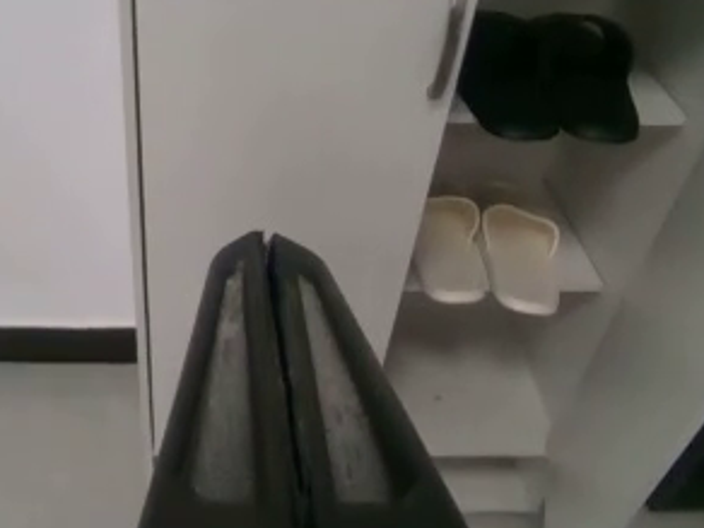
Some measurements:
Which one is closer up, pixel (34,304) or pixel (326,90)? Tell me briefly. Pixel (326,90) sits closer.
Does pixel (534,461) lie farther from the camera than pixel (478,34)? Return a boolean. True
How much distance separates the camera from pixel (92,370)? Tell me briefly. Somewhere near 1251 mm.
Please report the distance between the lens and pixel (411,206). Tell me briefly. It's 772 mm away.
